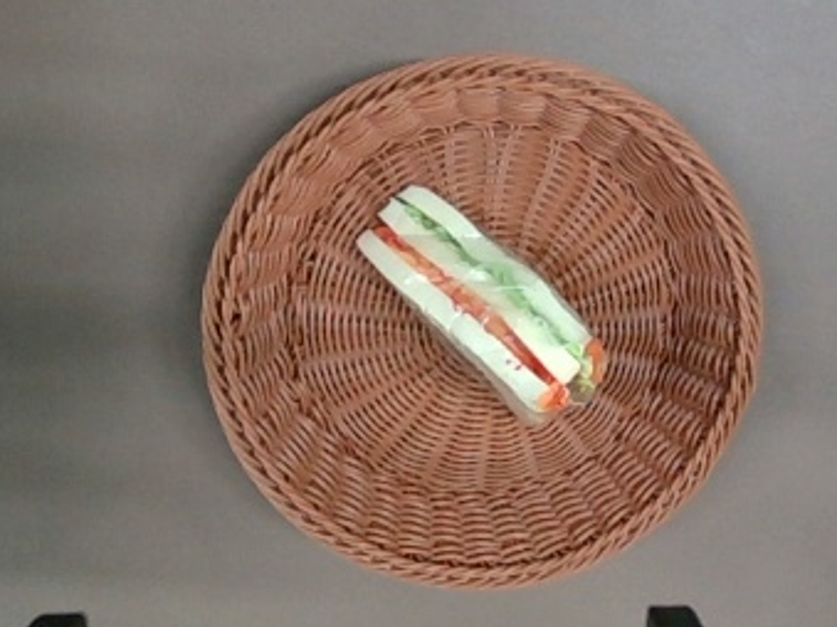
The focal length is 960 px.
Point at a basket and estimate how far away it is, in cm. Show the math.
Pixel: (287, 391)
Endpoints: (201, 322), (761, 322)
Size in the image = 761 − 201 = 560 px
Real size ≈ 29.2 cm
Distance = focal length × real size ÷ size in the image = 960 × 29.2 ÷ 560 = 50.1 cm
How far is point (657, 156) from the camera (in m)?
0.486
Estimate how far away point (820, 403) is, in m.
0.592
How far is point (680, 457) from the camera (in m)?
0.542
